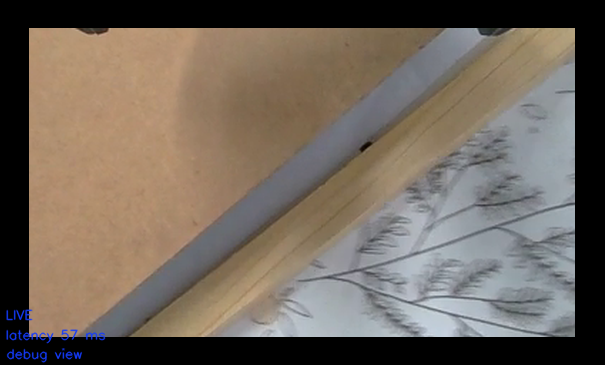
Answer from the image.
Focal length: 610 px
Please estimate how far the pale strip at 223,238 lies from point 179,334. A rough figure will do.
Looks like 36 mm.
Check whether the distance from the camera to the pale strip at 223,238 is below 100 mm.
No.
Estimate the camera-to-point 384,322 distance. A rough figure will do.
It's about 197 mm away.
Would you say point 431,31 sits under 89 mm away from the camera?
No.
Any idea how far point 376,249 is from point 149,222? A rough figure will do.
They're about 75 mm apart.
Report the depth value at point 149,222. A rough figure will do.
It's 207 mm away.
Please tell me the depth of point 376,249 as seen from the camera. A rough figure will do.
It's 200 mm away.
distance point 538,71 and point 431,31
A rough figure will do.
Roughly 38 mm in a straight line.
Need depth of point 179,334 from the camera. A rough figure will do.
Roughly 213 mm from the viewpoint.
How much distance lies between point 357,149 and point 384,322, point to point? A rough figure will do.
Best guess: 55 mm.
